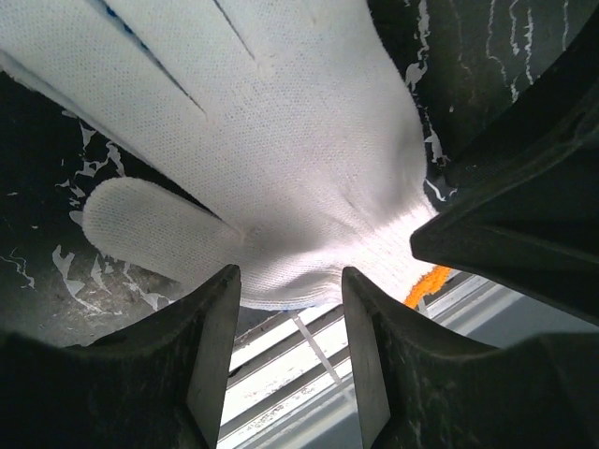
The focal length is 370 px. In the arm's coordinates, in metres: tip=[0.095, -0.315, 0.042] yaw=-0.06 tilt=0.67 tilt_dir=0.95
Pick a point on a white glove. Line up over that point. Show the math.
White glove: pixel (271, 107)
Going straight down, the gripper lands at: (275, 257)
Error right in the image ≈ 0.000 m
Error up in the image ≈ 0.065 m
Image right, in the arm's axes = (cos(yaw), sin(yaw)) = (cos(-0.06), sin(-0.06)) = (0.998, -0.060)
Image up, in the arm's axes = (-sin(yaw), cos(yaw)) = (0.060, 0.998)
Move = error right × image right + error up × image up = 0.000 × (0.998, -0.060) + 0.065 × (0.060, 0.998) = (0.004, 0.065) m
Goal = tip + move = (0.095, -0.315) + (0.004, 0.065) = (0.099, -0.250) m
Distance to move = √(0.004² + 0.065²) = 0.065 m
Already lined up (within 0.02 m)? 0.065 ≥ 0.02, so no
